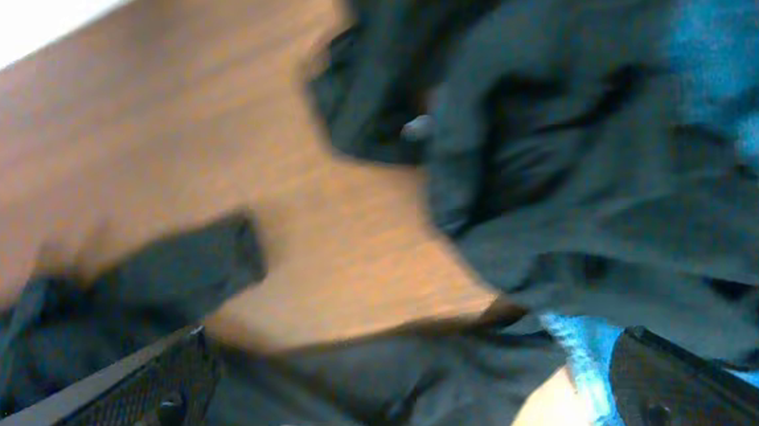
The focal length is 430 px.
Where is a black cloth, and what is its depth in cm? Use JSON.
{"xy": [599, 207], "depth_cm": 24.1}
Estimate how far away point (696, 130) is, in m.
0.295
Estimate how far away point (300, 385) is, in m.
0.405
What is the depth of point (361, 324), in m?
0.401
